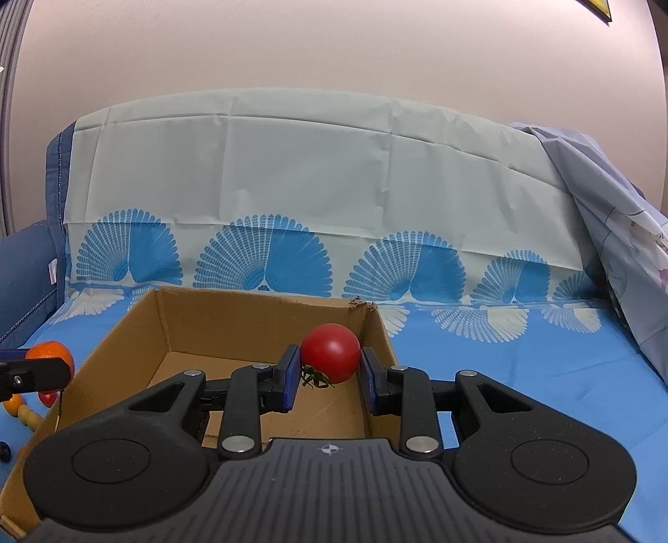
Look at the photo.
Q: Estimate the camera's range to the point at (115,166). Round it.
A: 52 cm
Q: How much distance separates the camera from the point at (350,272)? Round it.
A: 64 cm
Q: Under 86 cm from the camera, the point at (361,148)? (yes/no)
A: yes
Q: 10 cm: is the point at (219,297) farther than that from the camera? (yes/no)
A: yes
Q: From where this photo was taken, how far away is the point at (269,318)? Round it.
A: 37 cm
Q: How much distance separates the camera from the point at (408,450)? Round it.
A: 6 cm
